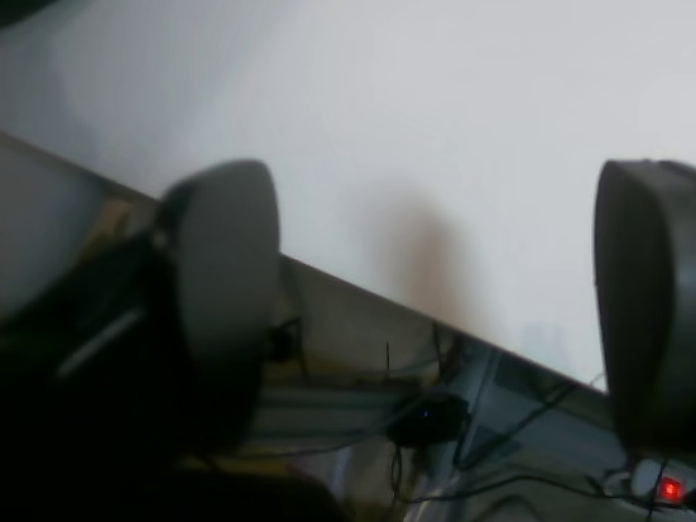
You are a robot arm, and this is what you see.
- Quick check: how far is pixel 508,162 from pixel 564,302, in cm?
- 4.8cm
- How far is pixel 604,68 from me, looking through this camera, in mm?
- 195mm
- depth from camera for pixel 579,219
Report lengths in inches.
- 7.5in
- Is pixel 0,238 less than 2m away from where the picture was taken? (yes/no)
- yes
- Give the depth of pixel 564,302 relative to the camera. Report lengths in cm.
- 18.9cm
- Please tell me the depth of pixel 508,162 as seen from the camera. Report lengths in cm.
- 20.9cm
